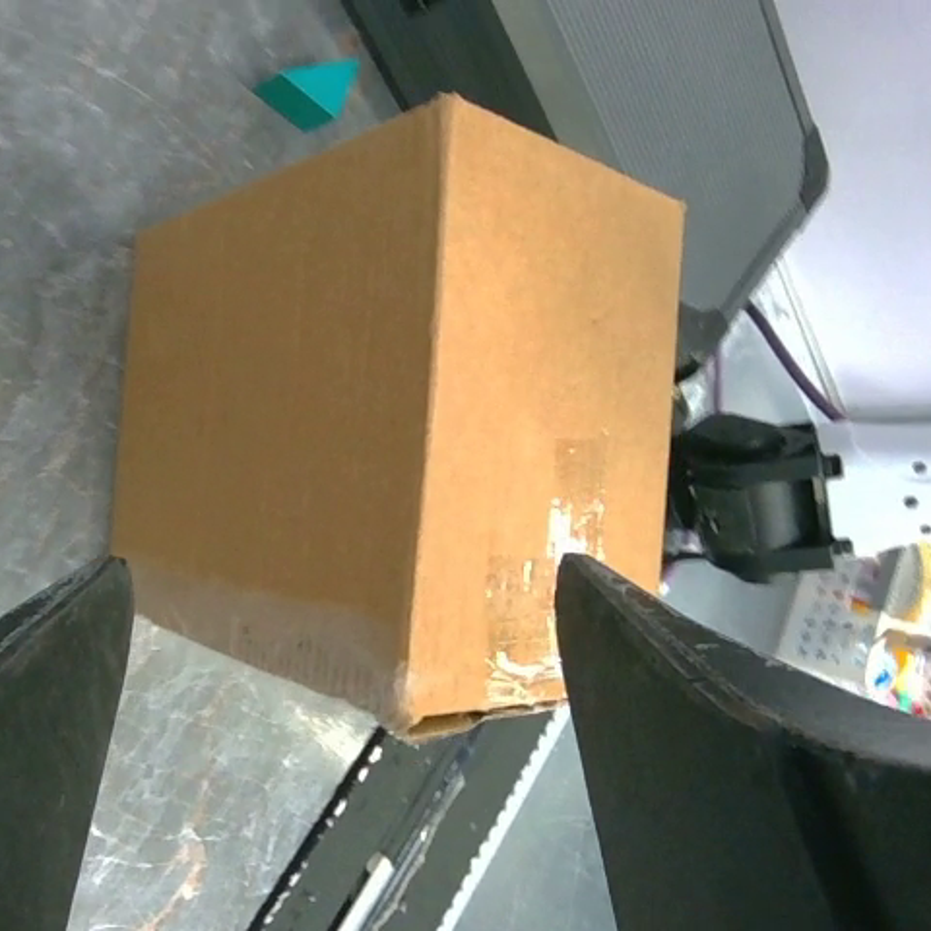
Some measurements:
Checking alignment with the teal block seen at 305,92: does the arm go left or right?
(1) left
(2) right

1

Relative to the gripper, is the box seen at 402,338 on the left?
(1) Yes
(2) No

2

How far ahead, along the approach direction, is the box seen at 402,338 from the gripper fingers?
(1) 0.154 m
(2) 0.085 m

2

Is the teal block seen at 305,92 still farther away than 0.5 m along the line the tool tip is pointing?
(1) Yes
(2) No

2

